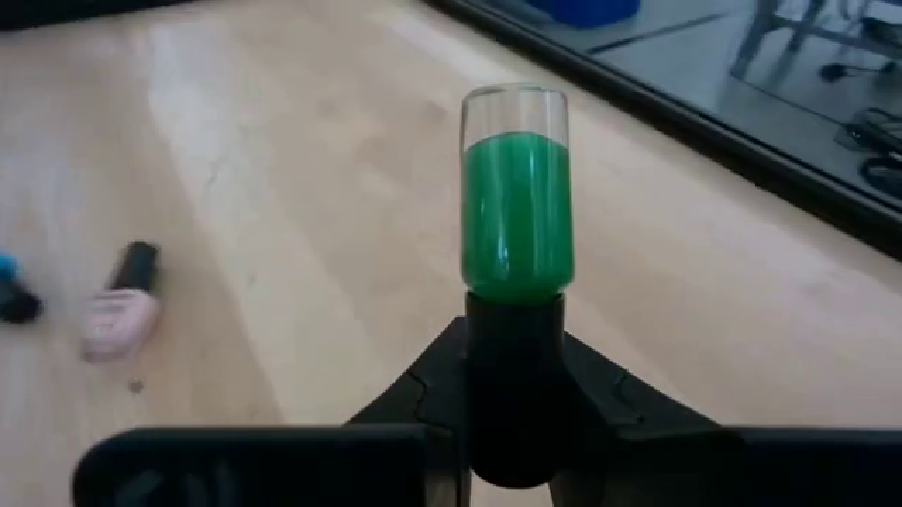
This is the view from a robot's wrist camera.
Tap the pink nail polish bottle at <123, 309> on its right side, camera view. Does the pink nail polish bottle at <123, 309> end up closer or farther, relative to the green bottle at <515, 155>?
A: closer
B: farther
B
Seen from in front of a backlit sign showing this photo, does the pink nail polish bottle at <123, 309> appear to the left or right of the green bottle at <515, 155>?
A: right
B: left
B
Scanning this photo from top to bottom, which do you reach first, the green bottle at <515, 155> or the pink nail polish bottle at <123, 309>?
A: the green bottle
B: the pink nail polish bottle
A
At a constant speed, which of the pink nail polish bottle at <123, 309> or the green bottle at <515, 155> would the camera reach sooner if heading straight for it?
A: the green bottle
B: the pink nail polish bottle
A
